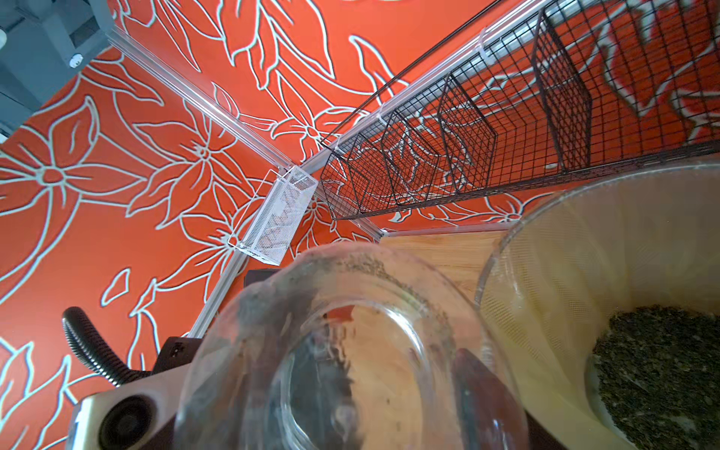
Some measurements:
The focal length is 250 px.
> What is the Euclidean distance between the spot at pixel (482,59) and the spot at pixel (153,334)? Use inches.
About 33.7 inches.
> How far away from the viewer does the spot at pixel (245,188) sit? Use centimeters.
That's 78.1 centimeters.
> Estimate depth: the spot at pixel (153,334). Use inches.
24.5 inches from the camera.
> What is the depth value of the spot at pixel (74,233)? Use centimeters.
Roughly 56.4 centimeters.
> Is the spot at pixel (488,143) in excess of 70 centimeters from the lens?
nope
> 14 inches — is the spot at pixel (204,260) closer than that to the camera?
nope
